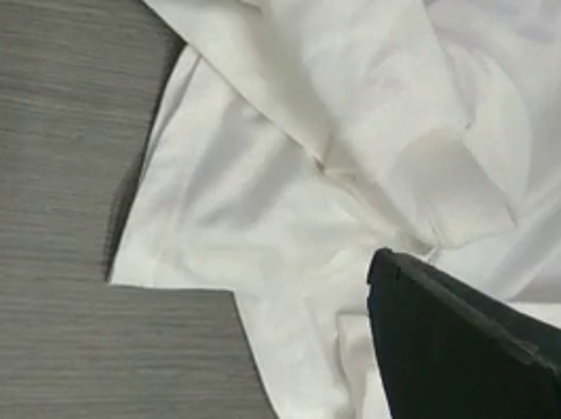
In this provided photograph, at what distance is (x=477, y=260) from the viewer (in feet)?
1.445

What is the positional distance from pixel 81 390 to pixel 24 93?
0.410 feet

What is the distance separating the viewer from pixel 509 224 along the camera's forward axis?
357 mm

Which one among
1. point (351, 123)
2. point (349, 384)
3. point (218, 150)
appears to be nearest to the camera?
point (351, 123)

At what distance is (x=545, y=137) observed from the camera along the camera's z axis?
16.29 inches

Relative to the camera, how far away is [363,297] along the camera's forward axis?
1.320 ft

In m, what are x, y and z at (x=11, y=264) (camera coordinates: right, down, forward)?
(-0.104, 0.022, 0.311)

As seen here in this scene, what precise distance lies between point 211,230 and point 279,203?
1.25 inches

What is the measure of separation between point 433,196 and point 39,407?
18.0cm

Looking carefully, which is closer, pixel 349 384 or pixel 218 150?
pixel 218 150

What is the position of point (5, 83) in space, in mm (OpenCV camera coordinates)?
(-102, -47, 296)

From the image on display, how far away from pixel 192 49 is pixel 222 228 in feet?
0.241

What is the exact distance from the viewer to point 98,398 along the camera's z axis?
343mm

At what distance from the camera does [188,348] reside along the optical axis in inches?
14.28

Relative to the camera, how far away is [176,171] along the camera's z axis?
335mm

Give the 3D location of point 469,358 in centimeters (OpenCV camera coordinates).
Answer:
(2.4, 1.9, 11.1)

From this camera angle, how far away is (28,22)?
0.297m

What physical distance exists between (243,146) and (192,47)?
0.048m

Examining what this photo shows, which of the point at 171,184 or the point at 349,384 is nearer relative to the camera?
the point at 171,184

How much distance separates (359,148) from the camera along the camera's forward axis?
32.9 cm

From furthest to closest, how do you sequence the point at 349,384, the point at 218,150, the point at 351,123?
the point at 349,384, the point at 218,150, the point at 351,123

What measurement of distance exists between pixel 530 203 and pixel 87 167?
0.212 meters
